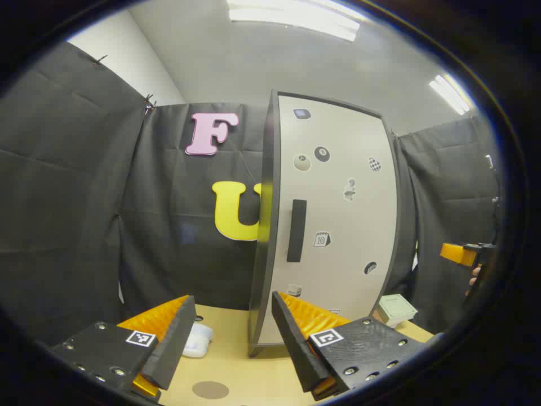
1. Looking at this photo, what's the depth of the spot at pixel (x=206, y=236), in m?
roughly 0.814 m
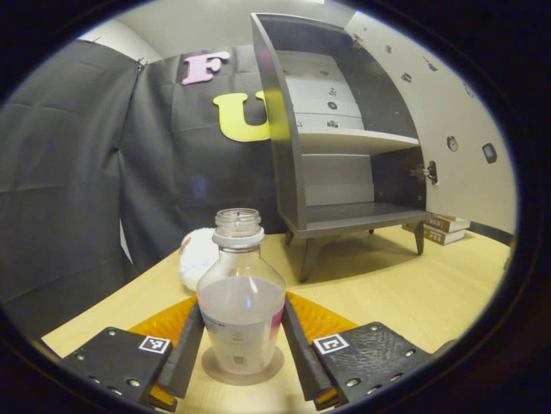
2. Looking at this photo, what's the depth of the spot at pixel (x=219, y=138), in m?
roughly 0.713 m
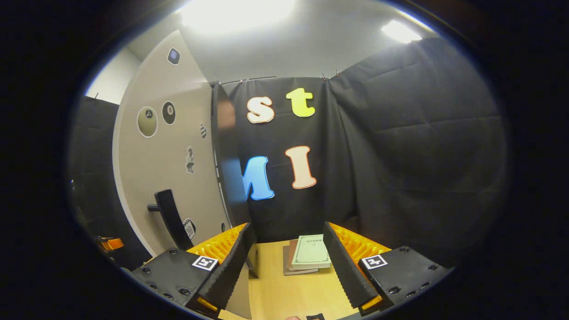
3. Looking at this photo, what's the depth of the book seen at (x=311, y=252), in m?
roughly 0.528 m
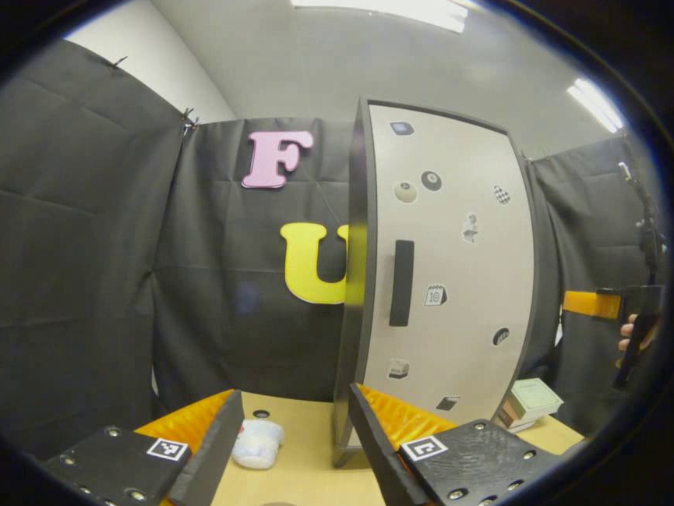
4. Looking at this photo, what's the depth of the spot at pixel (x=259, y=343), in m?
roughly 0.819 m
